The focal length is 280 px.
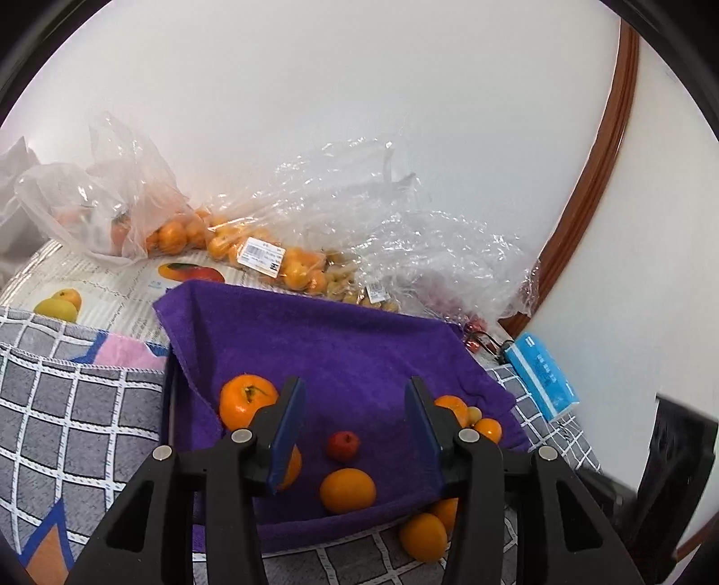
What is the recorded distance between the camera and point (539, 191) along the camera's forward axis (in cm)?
48.3

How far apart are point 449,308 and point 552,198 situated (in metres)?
0.444

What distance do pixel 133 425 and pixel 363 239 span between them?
0.343 meters

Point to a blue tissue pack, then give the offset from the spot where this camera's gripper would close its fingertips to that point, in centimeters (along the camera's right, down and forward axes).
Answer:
(540, 376), offset (30.4, 6.9, 23.9)

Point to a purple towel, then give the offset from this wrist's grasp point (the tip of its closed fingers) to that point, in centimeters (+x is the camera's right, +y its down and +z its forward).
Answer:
(342, 342), offset (-1.4, -0.3, 16.6)

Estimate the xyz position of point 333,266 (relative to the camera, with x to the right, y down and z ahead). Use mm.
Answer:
(-29, -63, 370)

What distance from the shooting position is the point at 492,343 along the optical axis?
46.7 centimetres

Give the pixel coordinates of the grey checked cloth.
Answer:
[68, 428]

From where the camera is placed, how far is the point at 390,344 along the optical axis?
0.329 metres

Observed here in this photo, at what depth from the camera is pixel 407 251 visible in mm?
367

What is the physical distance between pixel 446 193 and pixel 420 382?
1.430 ft

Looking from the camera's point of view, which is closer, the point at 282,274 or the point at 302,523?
the point at 302,523

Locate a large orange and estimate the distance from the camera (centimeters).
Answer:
(247,400), 15.2 centimeters

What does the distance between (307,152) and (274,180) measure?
0.054 meters

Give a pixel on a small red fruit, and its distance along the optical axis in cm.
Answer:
(343,445), 17.6 cm

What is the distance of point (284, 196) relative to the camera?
32.0 cm

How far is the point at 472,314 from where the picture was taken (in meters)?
0.483

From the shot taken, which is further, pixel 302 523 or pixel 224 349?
pixel 224 349

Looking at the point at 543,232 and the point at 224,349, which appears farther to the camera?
the point at 543,232

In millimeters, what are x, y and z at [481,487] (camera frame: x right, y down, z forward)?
(32, 44, 54)

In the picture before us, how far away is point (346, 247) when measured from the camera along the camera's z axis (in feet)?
1.223

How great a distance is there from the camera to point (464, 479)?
0.207 feet
